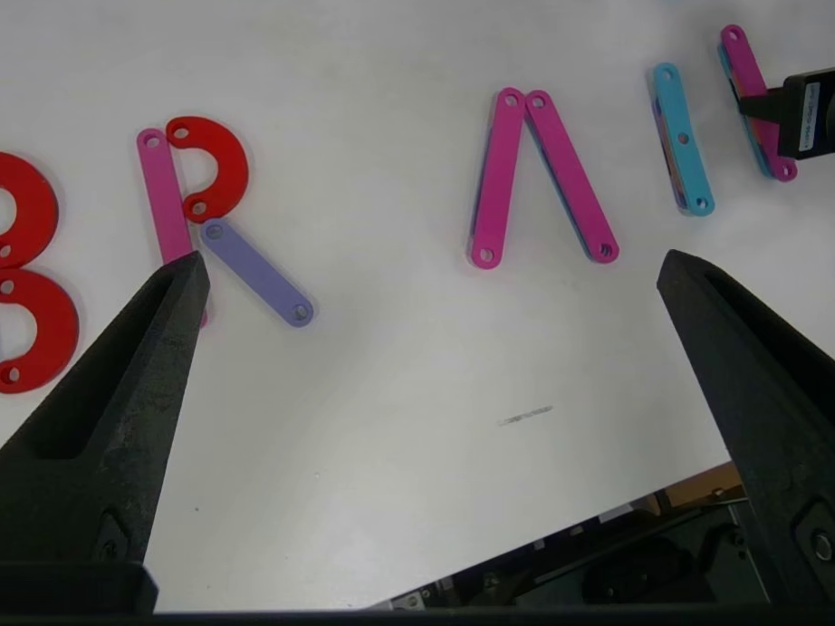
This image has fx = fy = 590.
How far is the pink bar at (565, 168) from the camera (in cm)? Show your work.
True size ~ 13.2 cm
Edge pixels: (531, 92), (608, 262)
Apparent size = sqrt((608 - 531)**2 + (262 - 92)**2) = 187 px
Distance from the camera = focal length * true size / apparent size = 590 * 13.2 / 187 = 41.6 cm
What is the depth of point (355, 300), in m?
0.371
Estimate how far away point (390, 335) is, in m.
0.370
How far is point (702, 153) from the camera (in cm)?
43.9
